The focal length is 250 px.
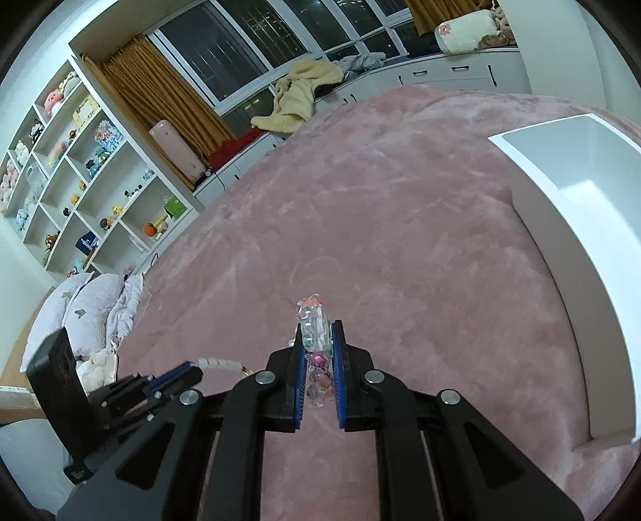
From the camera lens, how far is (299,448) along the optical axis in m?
0.201

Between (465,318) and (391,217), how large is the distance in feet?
0.604

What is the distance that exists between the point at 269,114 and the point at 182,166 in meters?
1.008

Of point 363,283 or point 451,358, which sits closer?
point 451,358

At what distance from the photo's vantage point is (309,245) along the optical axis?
39.2 cm

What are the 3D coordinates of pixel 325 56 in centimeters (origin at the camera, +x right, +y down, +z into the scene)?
(5.3, -217.8, 186.4)

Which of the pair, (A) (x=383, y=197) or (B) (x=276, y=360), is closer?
(B) (x=276, y=360)

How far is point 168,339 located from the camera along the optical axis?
456 mm

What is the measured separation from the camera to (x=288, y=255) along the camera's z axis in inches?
15.92

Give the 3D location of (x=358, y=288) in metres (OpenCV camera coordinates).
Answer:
(0.045, 0.026, 0.292)

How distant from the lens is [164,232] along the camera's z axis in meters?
1.237

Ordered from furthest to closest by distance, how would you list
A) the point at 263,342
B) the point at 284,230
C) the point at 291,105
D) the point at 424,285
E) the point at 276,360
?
1. the point at 291,105
2. the point at 284,230
3. the point at 263,342
4. the point at 424,285
5. the point at 276,360

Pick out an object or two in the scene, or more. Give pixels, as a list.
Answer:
- box (573, 249)
- colourful bead bracelet (317, 321)

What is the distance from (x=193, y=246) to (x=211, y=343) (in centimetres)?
61.1

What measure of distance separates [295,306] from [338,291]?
6.6 centimetres

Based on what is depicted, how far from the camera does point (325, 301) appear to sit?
0.309 metres

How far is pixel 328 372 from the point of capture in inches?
4.37

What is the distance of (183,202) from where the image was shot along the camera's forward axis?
3.951ft
